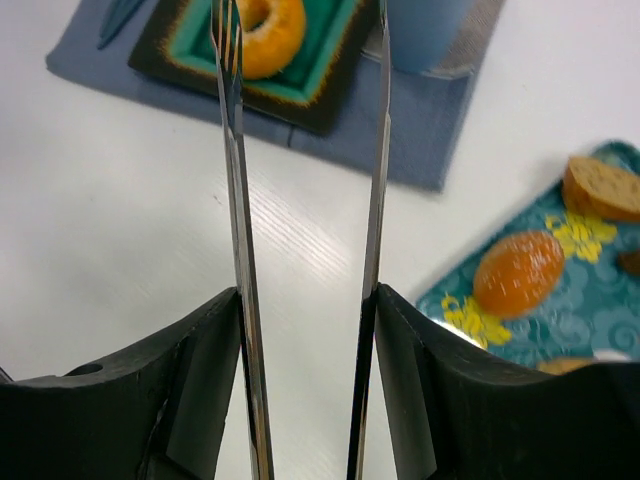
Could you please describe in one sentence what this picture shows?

A gripper with two thin metallic fingers is held over a white surface, with an orange-brown ring-shaped item on a green, dark-edged tray or plate on a dark cloth, and several bread-like items on a teal floral tray at the right.

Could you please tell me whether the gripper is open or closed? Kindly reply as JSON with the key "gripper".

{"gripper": "open"}

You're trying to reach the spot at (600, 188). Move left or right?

right

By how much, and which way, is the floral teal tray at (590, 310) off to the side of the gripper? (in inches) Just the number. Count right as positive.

9.2

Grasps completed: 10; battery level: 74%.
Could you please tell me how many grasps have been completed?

10 grasps

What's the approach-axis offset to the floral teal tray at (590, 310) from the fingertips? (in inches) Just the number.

3.4

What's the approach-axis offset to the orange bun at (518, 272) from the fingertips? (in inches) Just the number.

3.7

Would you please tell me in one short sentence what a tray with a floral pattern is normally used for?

It is normally used for holding, carrying or serving items such as food.

